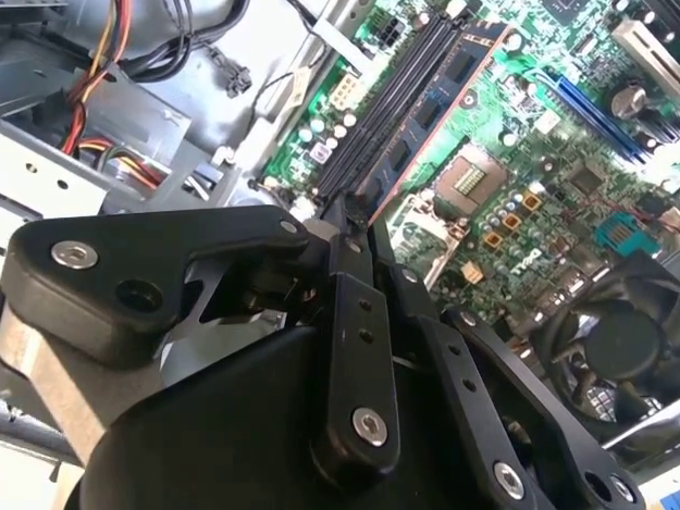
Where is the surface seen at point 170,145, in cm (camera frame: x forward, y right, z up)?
(23.8, -9.5, 6.1)

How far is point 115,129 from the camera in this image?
0.765 feet

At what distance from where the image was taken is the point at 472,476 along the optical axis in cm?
6.5

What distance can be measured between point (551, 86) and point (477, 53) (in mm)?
156

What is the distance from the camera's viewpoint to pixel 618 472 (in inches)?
3.40

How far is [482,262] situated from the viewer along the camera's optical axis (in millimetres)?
332

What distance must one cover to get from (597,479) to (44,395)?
0.100 metres

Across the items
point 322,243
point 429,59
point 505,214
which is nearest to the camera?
point 322,243

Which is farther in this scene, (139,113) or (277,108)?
(277,108)

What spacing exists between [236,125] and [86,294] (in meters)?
0.248

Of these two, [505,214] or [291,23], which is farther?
[505,214]

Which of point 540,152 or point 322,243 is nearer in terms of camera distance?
point 322,243

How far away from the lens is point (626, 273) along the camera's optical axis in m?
0.269

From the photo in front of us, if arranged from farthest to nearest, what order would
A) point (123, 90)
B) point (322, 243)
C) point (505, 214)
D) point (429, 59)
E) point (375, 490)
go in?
point (505, 214), point (429, 59), point (123, 90), point (322, 243), point (375, 490)

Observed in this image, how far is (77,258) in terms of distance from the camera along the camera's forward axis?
7.0 centimetres

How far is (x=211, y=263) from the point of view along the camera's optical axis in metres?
0.091

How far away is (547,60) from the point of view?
25.8cm

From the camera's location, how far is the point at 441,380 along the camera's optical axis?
8.4cm

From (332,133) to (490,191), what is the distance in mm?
117

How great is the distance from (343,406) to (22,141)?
0.447 ft

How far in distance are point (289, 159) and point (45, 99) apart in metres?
0.139

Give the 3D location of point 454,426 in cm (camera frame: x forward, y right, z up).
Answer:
(7.4, 2.0, -3.0)

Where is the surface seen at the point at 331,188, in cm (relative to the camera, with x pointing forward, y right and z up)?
(29.2, -0.6, 4.5)
